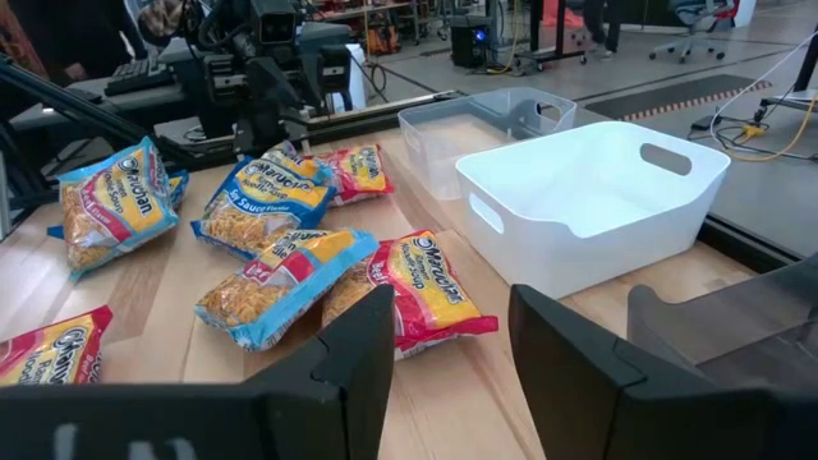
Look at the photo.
In image terms, to be aligned with the gripper, the white bin seen at (583,212) must travel to the left.
With respect to the red-edged packet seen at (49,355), the fingertips show up on the right side of the frame.
toward the white bin seen at (583,212), the camera-relative depth direction for the red-edged packet: farther
Gripper direction (vertical, image) to get away from the red-edged packet: up.
Toward the red-edged packet, the white bin seen at (583,212) must move in the image in this vertical direction: down.
